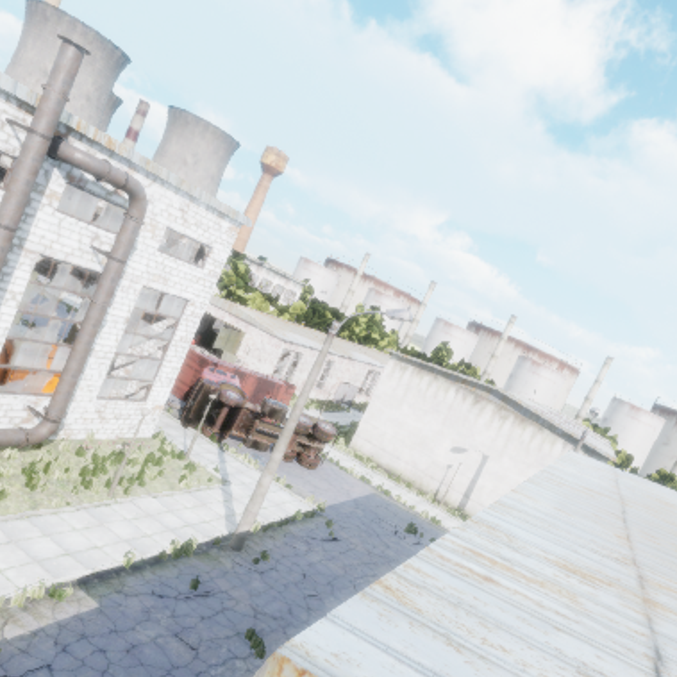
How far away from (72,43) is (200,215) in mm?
8544

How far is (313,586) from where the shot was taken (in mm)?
20003

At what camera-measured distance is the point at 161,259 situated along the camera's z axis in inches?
958

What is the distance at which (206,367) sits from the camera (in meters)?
35.7

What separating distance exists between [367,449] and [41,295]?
29.3 meters

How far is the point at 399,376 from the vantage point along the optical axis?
135 feet

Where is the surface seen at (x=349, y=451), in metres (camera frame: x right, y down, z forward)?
(0.89, 8.41, 41.33)

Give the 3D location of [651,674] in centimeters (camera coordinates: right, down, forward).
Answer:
(183, 198, 303)

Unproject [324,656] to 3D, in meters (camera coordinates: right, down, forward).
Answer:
(-0.06, 1.30, 2.23)

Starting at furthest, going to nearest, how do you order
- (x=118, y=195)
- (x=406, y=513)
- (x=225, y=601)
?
(x=406, y=513) → (x=118, y=195) → (x=225, y=601)

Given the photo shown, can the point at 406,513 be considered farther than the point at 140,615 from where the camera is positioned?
Yes

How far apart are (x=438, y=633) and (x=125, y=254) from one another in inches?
809

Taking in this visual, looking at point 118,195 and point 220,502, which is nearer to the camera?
point 118,195

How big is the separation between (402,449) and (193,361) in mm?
15485

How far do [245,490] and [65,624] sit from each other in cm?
1290

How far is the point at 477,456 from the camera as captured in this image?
3783 cm

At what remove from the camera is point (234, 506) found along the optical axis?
79.1ft

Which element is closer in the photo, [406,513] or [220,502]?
[220,502]

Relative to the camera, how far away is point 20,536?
53.7ft

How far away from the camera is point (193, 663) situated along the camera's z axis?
45.7 ft

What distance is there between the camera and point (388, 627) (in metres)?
2.63

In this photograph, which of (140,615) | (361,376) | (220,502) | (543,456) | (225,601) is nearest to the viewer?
(140,615)

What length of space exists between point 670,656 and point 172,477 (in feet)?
76.2
